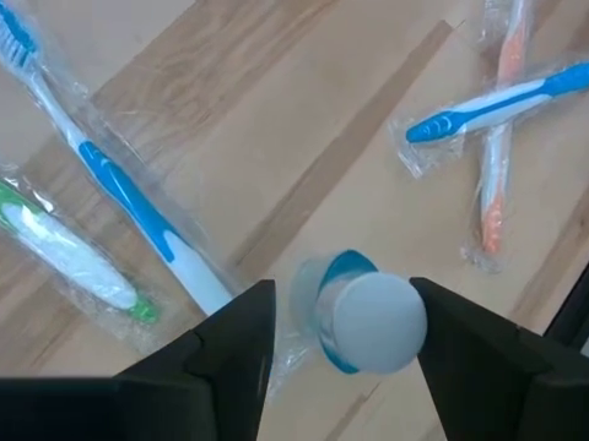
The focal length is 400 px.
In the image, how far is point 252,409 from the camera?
0.079 metres

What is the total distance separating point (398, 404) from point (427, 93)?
0.493 ft

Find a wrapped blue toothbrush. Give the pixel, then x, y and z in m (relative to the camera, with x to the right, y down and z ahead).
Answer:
(146, 218), at (-0.059, -0.001, 0.162)

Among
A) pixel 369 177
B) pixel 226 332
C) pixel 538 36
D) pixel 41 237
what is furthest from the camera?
pixel 538 36

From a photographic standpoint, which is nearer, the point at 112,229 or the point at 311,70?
the point at 112,229

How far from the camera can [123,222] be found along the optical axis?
168 mm

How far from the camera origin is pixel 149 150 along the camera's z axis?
17.3 centimetres

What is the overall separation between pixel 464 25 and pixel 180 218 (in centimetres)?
17.5

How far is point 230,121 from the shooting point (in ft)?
0.592

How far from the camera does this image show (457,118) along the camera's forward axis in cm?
17.6

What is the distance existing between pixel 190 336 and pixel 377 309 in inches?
1.57

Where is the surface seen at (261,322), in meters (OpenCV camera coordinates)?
(-0.007, 0.021, 0.084)

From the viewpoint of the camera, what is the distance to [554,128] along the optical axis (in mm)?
207

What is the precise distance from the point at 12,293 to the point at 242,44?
14.3 centimetres

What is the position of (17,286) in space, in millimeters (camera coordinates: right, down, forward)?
(-109, 26, 159)

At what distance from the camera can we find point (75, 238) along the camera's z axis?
0.160 metres

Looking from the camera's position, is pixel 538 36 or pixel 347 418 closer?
pixel 347 418

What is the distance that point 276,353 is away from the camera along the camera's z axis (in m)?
0.171
